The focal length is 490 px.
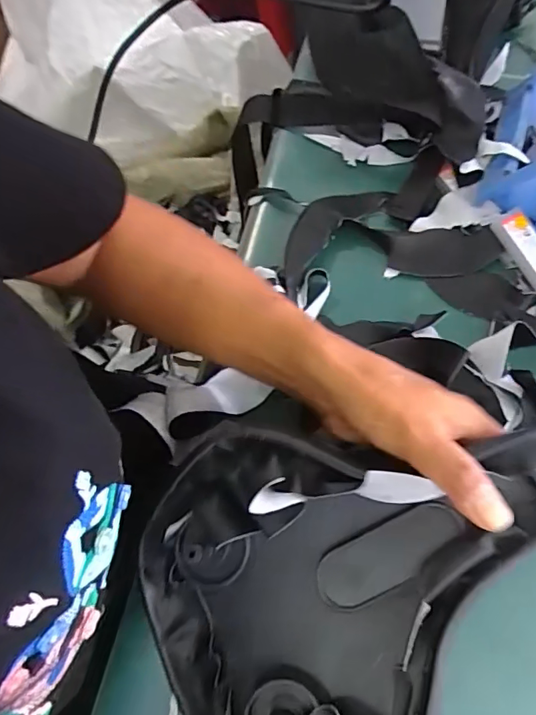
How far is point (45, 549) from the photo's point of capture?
0.20 meters

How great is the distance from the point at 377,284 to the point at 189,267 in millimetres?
146

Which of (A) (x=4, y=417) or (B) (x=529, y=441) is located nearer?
(A) (x=4, y=417)

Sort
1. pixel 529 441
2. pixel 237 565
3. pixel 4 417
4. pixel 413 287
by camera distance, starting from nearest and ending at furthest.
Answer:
pixel 4 417 → pixel 529 441 → pixel 237 565 → pixel 413 287

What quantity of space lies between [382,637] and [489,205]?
1.028 feet

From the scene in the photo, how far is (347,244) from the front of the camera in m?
0.39

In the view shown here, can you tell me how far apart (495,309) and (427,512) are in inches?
7.17

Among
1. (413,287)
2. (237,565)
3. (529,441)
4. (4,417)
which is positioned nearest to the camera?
(4,417)

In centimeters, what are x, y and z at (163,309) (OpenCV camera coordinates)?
(-5.6, -2.8, 31.8)

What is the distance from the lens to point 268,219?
1.416 feet

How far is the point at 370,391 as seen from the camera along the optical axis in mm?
240

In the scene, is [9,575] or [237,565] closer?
[9,575]

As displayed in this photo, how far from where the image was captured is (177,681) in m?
0.26

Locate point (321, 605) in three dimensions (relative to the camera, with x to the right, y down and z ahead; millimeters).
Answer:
(31, 126, 243)

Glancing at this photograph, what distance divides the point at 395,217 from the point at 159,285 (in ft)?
0.65

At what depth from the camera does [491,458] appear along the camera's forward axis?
0.734ft

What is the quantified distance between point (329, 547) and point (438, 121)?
33.2cm

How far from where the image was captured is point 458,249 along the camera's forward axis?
0.36 metres

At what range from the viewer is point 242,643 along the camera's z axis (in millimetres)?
259

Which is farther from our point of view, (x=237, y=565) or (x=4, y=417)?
(x=237, y=565)

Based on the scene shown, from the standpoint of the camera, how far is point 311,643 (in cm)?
24.3

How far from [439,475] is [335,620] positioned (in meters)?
0.09

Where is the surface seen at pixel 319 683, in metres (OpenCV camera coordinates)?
(0.029, 0.161, 0.236)
